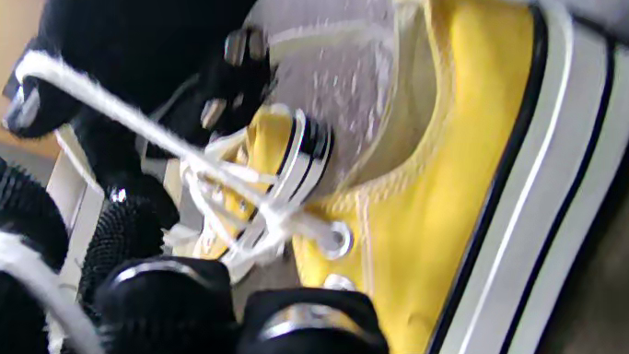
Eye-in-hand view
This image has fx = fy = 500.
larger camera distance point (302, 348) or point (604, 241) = point (604, 241)
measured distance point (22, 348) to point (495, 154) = 12.1 cm
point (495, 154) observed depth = 14.4 cm
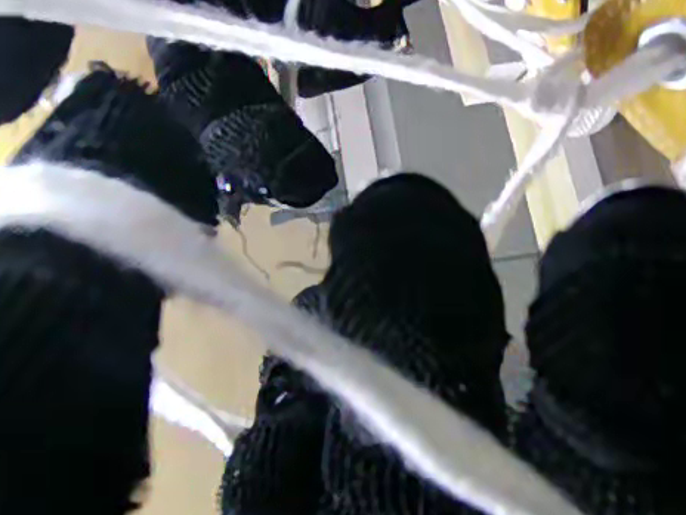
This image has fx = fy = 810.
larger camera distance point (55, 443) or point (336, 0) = point (336, 0)
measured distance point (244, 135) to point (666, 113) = 7.9 cm
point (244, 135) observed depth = 16.0 cm
